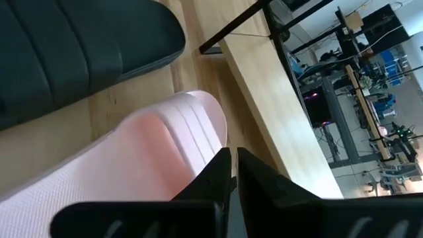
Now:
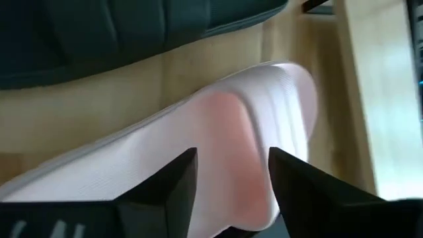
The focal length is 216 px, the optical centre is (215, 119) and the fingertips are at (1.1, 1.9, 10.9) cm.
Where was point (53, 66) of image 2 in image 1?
out of view
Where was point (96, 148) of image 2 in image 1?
[41, 179]
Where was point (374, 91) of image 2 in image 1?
[267, 106]
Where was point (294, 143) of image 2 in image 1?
[212, 150]
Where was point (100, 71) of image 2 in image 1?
[32, 118]
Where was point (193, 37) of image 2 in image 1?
[112, 81]
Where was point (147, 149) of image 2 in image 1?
[86, 171]
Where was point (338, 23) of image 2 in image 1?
[227, 58]
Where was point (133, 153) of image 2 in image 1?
[74, 176]
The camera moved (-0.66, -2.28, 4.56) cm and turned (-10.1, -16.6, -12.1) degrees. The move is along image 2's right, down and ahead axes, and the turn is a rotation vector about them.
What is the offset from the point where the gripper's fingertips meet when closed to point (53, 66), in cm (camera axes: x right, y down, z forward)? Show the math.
Match in image 1: out of view, so can't triangulate
Depth ~ 9.5 cm
Right of the camera ~ -7.3 cm
Down from the camera ~ -2.4 cm
Offset = (right, down, depth) - fingertips = (-7.3, -2.4, 9.5) - (1.1, 1.9, 10.9) = (-8.4, -4.3, -1.4) cm
Would the fingertips close on that exact spot? no
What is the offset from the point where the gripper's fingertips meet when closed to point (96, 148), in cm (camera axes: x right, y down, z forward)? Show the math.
Match in image 1: (41, 179)
Lens distortion: small
Without the rotation = (41, 179) rotated by (10.1, 16.6, 12.1) degrees = (125, 108)
Parallax in y = 108 - 148 = -40 px
Pixels from centre = 108 - 119 = -11 px
Depth = (focal length * move down - pixels from centre * move ahead) / parallax = (216 * (-2.28) - (-11) * 4.56) / (-40) = (-492.48 - (-50.16)) / (-40) = -442.32 / (-40) = 11.1 cm
Right of the camera = (x - centre x) * depth / focal length = (96 - 215) * 11.1 / 216 = -6.1 cm
Down from the camera = (y - centre y) * depth / focal length = (148 - 119) * 11.1 / 216 = 1.5 cm
Offset = (right, down, depth) - fingertips = (-6.1, 1.5, 11.1) - (1.1, 1.9, 10.9) = (-7.2, -0.4, 0.2) cm
Would the fingertips close on that exact spot? no
